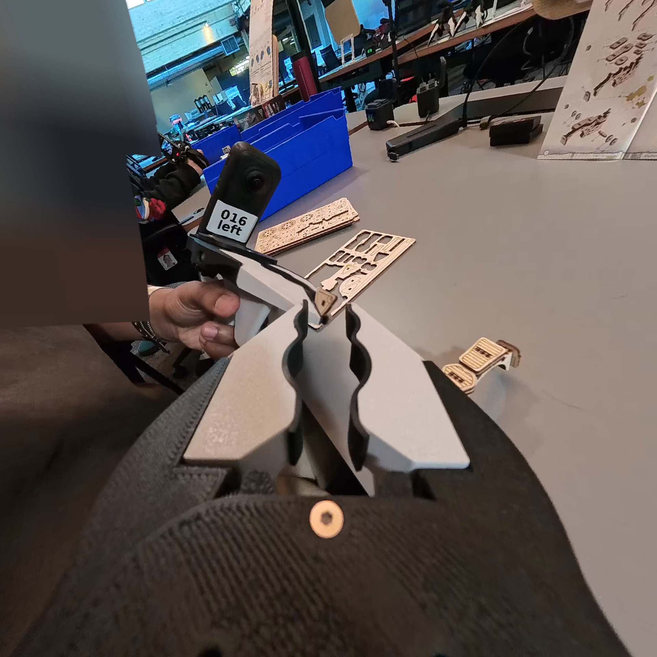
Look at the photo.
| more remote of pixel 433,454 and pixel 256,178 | pixel 256,178 |
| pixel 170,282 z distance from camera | 1080 millimeters |
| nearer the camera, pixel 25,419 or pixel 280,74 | pixel 25,419 |
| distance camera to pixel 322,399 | 224 millimeters |
